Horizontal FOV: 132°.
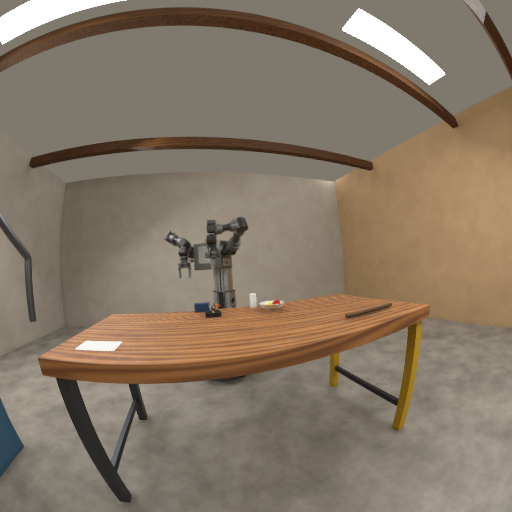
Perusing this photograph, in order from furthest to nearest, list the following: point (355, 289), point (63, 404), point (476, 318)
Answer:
point (355, 289), point (476, 318), point (63, 404)

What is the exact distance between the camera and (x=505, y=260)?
1.64 meters

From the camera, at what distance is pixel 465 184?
7.187 feet

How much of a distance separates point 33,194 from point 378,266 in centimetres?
710.3

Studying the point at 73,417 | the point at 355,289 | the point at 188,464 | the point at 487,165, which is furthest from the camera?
the point at 355,289

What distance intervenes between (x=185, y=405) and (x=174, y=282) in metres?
3.12

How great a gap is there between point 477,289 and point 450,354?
1.39 m

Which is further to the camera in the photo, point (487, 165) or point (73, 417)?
point (487, 165)

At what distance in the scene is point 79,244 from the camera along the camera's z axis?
376.4 cm

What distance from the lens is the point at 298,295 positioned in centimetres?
509.0

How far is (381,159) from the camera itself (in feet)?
12.73

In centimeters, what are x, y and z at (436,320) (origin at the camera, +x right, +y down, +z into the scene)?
(302.9, 108.2, 275.8)

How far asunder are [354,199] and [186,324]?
16.439ft

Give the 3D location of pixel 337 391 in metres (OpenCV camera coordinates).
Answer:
(0.704, 1.170, 1.585)

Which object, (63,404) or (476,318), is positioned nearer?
(63,404)

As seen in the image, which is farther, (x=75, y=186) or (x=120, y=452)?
(x=75, y=186)

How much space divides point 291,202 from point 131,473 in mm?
5399

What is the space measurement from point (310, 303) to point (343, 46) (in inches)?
92.50

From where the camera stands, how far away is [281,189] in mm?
5144

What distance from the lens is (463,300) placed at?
2.35m

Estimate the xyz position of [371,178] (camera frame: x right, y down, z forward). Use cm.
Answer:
(255.7, -171.6, 426.4)

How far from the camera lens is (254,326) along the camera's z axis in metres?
1.02

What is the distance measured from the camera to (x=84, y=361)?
1.692 ft
